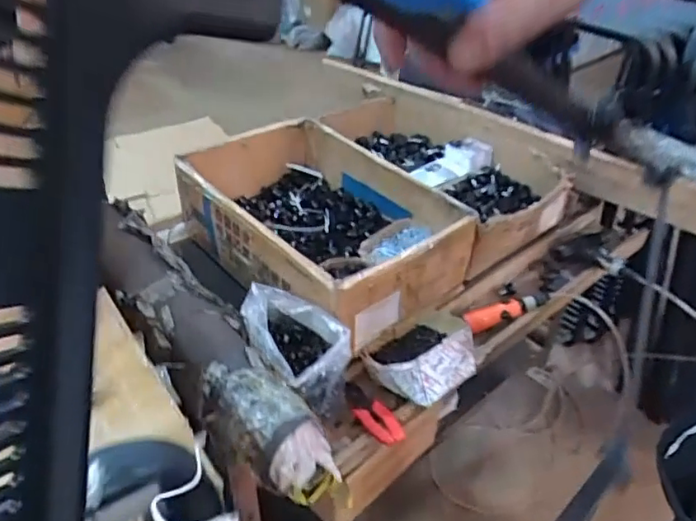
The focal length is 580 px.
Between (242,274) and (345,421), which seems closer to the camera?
(345,421)

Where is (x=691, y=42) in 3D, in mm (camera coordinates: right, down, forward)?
(710, -451, 1184)

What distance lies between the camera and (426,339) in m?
1.044

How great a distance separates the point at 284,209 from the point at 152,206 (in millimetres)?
1597

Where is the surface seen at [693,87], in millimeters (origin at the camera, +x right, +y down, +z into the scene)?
(733, -367, 1217)

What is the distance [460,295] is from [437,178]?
313mm

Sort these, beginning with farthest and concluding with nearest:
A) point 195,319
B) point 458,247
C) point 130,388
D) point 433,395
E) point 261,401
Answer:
point 458,247 > point 433,395 > point 195,319 > point 261,401 > point 130,388

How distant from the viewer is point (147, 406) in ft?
1.981

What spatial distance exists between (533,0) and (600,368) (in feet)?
5.829

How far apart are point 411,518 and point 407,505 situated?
31 mm

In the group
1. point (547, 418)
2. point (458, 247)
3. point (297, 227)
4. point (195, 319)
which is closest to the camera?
point (195, 319)

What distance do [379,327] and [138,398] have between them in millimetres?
478

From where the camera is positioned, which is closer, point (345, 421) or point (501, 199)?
point (345, 421)

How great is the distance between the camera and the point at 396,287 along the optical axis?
960 millimetres

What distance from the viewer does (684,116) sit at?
4.077 ft

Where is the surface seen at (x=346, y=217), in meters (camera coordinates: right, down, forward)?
(-0.002, -0.094, 1.271)

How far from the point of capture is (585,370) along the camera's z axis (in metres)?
1.811

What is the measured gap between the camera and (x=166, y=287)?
2.807ft

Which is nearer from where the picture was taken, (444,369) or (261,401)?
(261,401)

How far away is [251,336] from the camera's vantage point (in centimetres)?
84.1

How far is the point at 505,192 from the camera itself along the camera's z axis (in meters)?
1.318

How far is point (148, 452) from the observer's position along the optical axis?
455 mm

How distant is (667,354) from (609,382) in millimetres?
506
